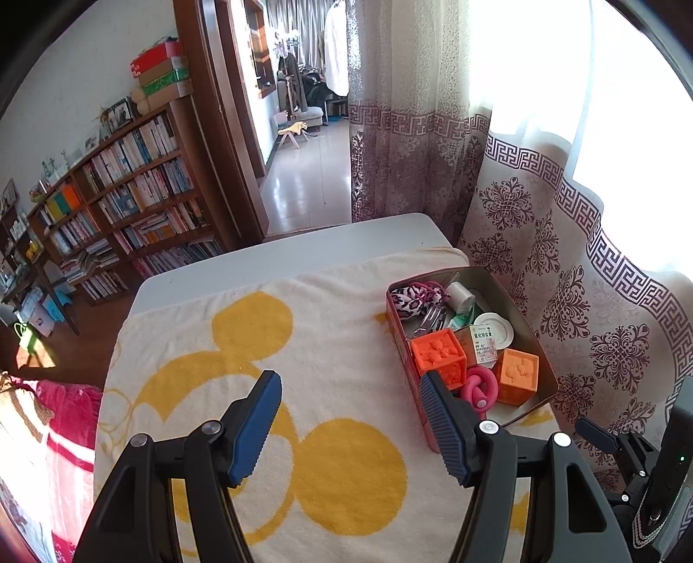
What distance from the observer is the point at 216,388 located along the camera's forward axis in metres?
0.36

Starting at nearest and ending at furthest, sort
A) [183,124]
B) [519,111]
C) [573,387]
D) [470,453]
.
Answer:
[470,453] → [519,111] → [573,387] → [183,124]

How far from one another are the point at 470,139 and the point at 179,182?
134.8 centimetres

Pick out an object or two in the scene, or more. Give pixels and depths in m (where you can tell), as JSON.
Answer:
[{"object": "red tin", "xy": [401, 342], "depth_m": 0.349}, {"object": "yellow-patterned towel", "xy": [260, 342], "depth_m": 0.412}, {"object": "red blanket", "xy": [71, 419]}, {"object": "bookshelf", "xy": [113, 204]}]

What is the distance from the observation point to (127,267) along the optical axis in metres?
1.36

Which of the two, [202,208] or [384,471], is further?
[202,208]

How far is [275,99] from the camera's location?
9.454 ft

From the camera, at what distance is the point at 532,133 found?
1.068 ft

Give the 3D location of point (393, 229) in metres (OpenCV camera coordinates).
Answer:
(0.095, -0.170, 0.579)

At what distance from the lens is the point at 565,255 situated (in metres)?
0.34

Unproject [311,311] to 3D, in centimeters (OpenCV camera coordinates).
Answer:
(-6.6, 1.2, 44.4)

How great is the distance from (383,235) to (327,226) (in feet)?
4.29

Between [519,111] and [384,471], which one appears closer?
[384,471]

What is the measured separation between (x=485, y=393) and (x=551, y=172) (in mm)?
421

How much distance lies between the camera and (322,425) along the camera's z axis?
0.32 metres

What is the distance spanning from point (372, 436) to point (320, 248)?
393mm

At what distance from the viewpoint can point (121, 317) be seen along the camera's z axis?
4.801 feet

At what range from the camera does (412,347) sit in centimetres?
29.7
